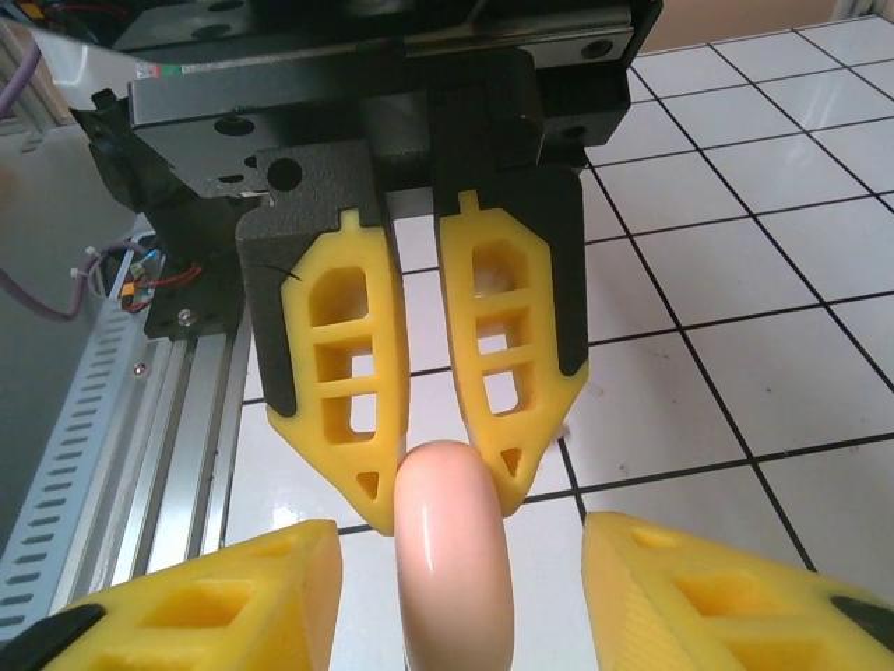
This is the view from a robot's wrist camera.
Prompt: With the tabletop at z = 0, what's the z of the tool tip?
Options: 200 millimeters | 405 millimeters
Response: 200 millimeters

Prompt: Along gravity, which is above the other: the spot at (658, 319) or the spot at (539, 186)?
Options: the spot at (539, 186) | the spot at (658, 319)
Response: the spot at (539, 186)

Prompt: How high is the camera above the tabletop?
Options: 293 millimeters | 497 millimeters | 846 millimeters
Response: 293 millimeters

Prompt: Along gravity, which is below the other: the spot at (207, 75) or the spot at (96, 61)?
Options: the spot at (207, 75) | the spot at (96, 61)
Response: the spot at (96, 61)

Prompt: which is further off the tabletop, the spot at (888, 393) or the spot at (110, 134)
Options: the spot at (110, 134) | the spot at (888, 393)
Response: the spot at (110, 134)

